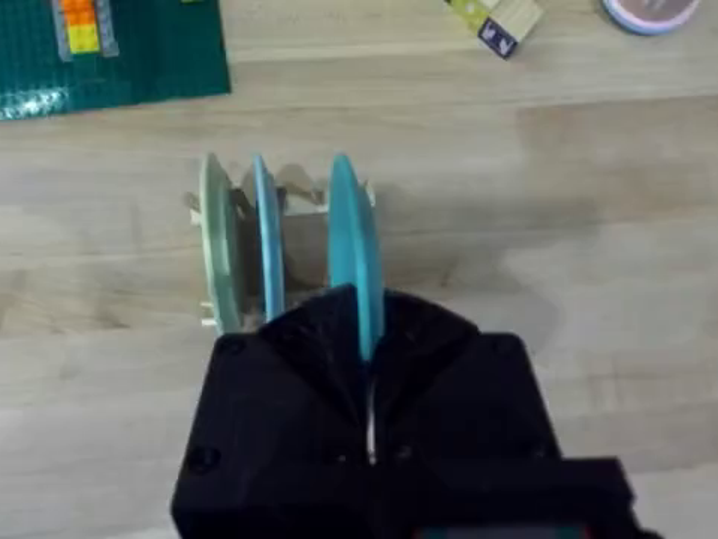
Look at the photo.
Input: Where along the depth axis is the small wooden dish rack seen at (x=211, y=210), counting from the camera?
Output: Around 10.7 in.
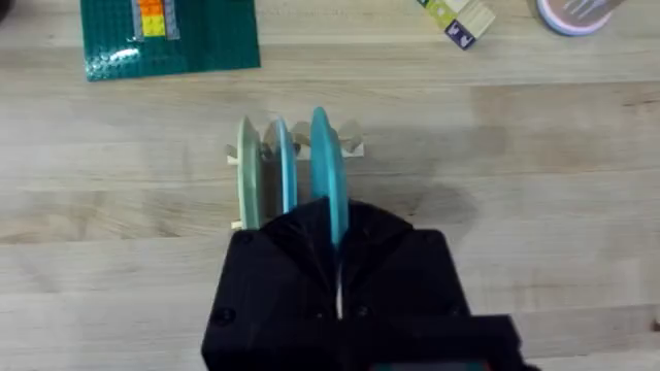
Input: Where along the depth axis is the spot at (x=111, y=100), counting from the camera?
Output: Around 14.0 in.
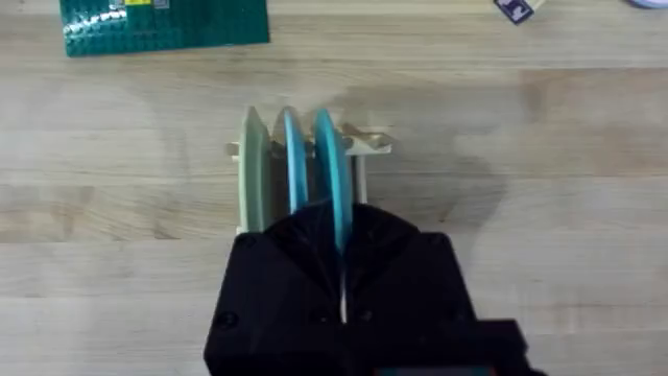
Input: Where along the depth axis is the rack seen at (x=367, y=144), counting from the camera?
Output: Around 12.0 in.
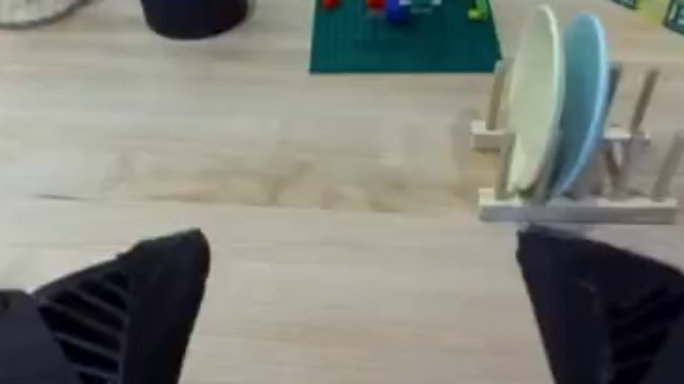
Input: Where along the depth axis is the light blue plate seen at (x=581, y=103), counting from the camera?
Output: Around 15.5 in.
